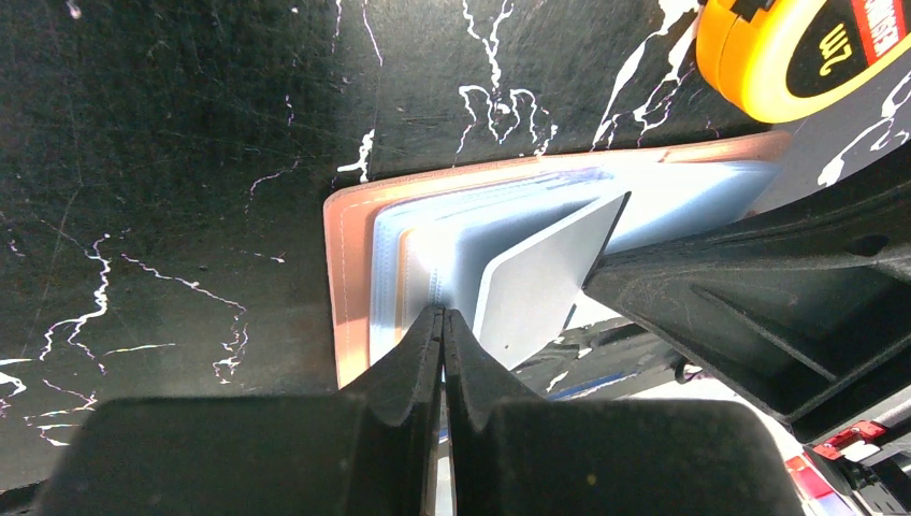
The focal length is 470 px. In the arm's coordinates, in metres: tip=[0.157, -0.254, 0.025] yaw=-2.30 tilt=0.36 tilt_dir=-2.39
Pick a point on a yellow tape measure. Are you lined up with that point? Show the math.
Yellow tape measure: at (789, 53)
Spot straight below the gripper: (426, 286)
Offset right in the picture ≈ 0.077 m
Offset up in the picture ≈ 0.079 m
Picture right, in the arm's axes = (cos(yaw), sin(yaw)) = (cos(-2.30), sin(-2.30)) = (-0.666, -0.746)
Picture up, in the arm's axes = (-sin(yaw), cos(yaw)) = (0.746, -0.666)
Move = offset right × picture right + offset up × picture up = 0.077 × (-0.666, -0.746) + 0.079 × (0.746, -0.666) = (0.008, -0.110) m
Goal = tip + move = (0.157, -0.254) + (0.008, -0.110) = (0.165, -0.364) m
Distance to move = √(0.008² + (-0.110)²) = 0.110 m
Lined up (within 0.02 m)? 0.110 ≥ 0.02, so no
